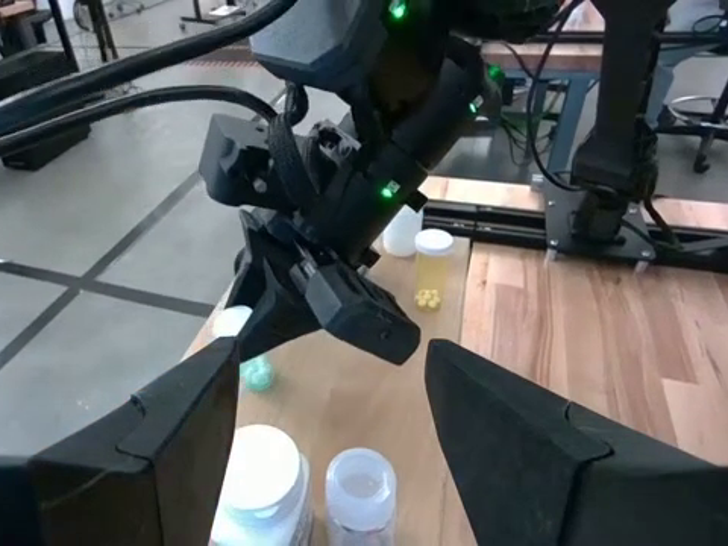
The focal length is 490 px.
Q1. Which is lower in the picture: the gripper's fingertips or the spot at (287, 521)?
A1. the spot at (287, 521)

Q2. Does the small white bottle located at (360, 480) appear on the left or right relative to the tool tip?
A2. right

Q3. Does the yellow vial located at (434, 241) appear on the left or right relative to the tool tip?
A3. right

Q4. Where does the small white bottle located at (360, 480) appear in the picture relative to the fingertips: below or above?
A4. below

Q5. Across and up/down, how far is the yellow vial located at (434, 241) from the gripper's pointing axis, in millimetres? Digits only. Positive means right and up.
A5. (91, -45)

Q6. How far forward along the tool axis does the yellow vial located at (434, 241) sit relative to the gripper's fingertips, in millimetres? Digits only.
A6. 257

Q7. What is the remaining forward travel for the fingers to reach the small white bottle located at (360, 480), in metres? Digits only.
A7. 0.085

